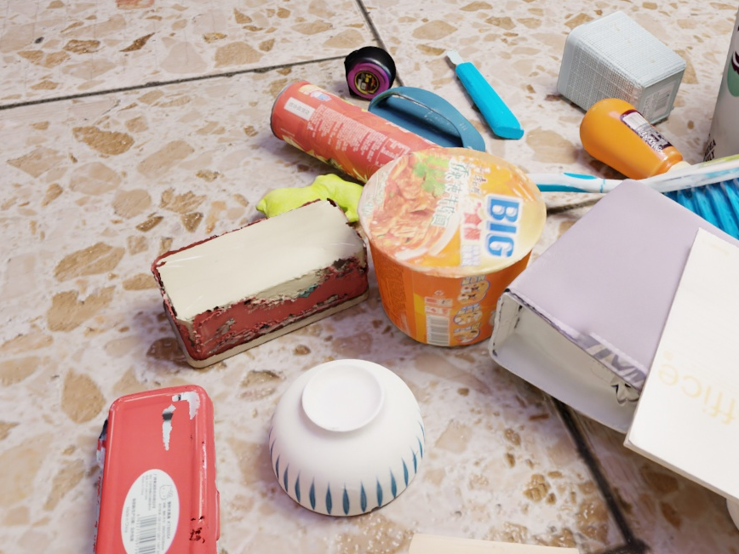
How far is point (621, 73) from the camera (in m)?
0.84
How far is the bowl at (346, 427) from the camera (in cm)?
57.2
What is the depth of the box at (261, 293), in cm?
66.3
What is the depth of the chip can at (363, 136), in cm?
78.8
